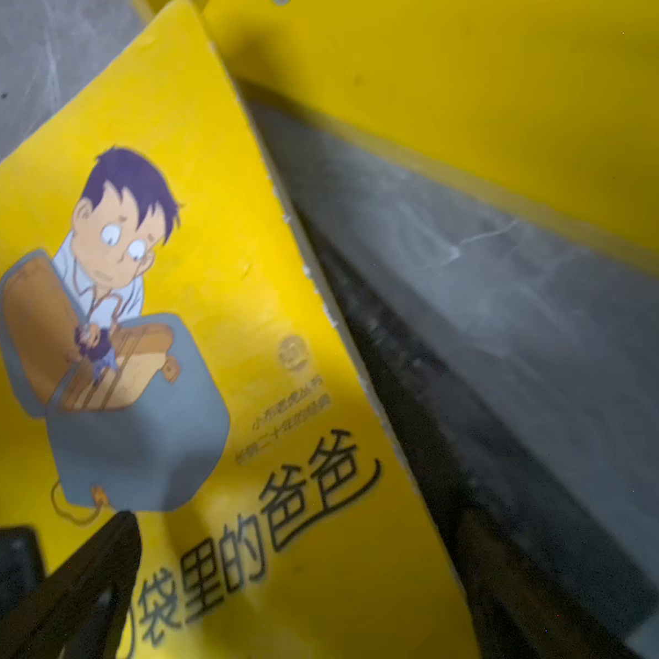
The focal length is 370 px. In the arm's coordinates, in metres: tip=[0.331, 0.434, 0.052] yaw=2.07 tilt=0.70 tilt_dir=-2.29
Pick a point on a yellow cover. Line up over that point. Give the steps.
Yellow cover: at (156, 380)
Going straight down, the gripper lands at: (292, 531)
Gap right in the image: about -0.042 m
Gap up in the image: about 0.036 m
Image right, in the arm's axes = (cos(yaw), sin(yaw)) = (cos(2.07), sin(2.07)) = (-0.479, 0.878)
Image up, in the arm's axes = (-sin(yaw), cos(yaw)) = (-0.878, -0.479)
Move = gap right * image right + gap up * image up = -0.042 * (-0.479, 0.878) + 0.036 * (-0.878, -0.479) = (-0.011, -0.054) m
Goal = tip + move = (0.331, 0.434) + (-0.011, -0.054) = (0.320, 0.380) m
Distance to move = sqrt((-0.011)^2 + (-0.054)^2) = 0.055 m
Lined up already (within 0.02 m)? 0.055 >= 0.02, so no
